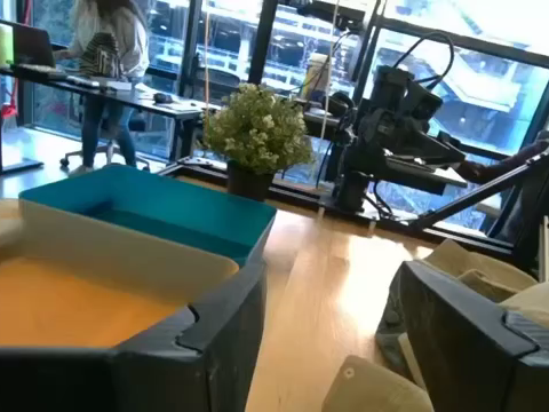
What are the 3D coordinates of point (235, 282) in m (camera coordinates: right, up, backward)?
(-0.009, -0.018, -0.087)

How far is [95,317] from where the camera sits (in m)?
0.348

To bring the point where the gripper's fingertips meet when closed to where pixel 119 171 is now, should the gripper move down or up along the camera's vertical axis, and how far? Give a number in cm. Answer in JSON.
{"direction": "up", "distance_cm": 7.3}

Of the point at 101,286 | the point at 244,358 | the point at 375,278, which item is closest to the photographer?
the point at 244,358

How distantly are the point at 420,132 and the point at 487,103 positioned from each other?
279.5 cm

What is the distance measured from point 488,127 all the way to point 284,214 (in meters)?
2.816

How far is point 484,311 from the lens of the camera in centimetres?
6.7

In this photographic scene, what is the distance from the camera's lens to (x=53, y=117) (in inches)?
141.11

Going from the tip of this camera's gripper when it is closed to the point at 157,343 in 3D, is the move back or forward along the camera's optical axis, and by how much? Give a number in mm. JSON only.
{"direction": "back", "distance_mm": 48}

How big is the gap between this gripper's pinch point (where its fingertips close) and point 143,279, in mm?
323

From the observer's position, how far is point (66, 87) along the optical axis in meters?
2.213

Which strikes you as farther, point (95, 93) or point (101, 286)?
point (95, 93)

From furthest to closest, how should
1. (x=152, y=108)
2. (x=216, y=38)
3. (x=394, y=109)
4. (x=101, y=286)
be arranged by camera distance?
(x=216, y=38) → (x=152, y=108) → (x=394, y=109) → (x=101, y=286)

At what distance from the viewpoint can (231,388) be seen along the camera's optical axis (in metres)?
0.073

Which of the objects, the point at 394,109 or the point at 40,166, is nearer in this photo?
the point at 394,109

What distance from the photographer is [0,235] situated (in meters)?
0.394

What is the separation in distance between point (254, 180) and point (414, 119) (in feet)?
0.913

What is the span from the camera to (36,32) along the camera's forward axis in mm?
2482

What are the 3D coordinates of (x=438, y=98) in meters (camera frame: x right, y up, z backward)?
(0.261, 0.170, -0.574)

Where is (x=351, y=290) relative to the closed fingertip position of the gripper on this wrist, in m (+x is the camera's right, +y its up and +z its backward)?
(0.088, -0.093, -0.385)

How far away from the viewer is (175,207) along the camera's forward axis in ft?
1.875

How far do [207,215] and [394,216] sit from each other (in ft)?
1.374

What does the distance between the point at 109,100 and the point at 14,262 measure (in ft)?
6.485

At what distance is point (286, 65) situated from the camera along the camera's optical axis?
9.021 ft

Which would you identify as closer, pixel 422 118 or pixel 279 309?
pixel 279 309

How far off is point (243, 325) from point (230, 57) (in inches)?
130.17

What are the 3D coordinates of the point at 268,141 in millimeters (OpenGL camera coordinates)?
(-9, 102, -591)
